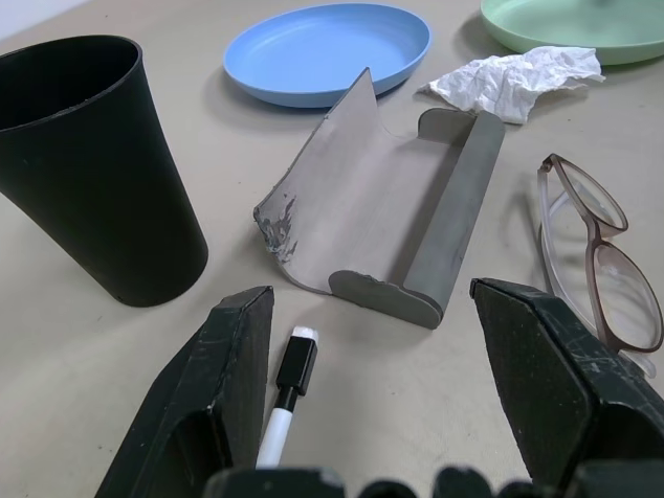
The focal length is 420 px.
### Report the depth value at the surface at (x=395, y=25). (Unit: cm)
about 40.1 centimetres

### Depth check: is the surface at (x=16, y=421) in front of the surface at (x=347, y=194) from the camera's point of view? True or false?
true

### In this picture, how far from the camera is the surface at (x=376, y=59)? (Unit: cm)
about 38.2 centimetres

### Who's farther from the camera here, the surface at (x=575, y=402) or the surface at (x=115, y=412)?
the surface at (x=115, y=412)

### Would you say the surface at (x=41, y=46) sits under 10 centimetres away from the camera? True or false?
false

### Determine the distance from the surface at (x=376, y=59) to the surface at (x=347, y=194). (Unit: cm)
about 18.4 centimetres

